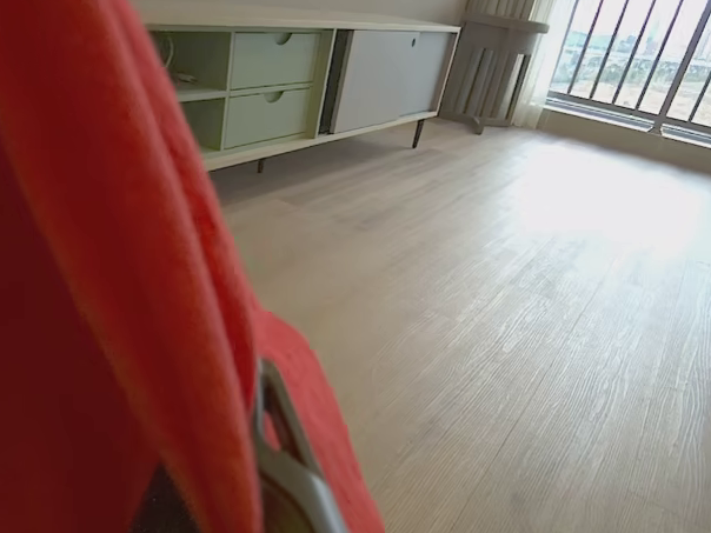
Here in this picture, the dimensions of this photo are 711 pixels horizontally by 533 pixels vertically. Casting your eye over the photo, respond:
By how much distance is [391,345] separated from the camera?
120.6 cm

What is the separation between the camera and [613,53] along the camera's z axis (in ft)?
11.889

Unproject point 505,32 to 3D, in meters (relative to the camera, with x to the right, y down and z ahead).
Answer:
(0.749, -1.201, 3.241)

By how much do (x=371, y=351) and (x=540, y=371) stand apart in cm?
34.0

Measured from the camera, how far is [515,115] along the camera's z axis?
3.596 m

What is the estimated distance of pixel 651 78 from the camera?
142.33 inches

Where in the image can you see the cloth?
(10, 154)

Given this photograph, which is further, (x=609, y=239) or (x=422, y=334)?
(x=609, y=239)

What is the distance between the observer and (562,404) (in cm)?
115.3

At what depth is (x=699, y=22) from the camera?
11.436 feet

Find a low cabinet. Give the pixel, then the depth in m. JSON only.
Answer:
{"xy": [294, 82], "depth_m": 1.746}

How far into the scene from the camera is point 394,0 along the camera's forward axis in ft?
8.747

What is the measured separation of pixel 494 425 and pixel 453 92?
2688mm

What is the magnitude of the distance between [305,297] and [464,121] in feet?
8.080

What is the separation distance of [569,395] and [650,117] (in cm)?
294.6

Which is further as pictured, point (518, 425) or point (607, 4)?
point (607, 4)

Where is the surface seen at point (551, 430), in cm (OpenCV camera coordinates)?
(32.7, 28.1, 107.6)

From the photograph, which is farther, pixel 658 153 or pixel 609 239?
pixel 658 153

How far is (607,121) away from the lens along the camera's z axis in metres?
3.554
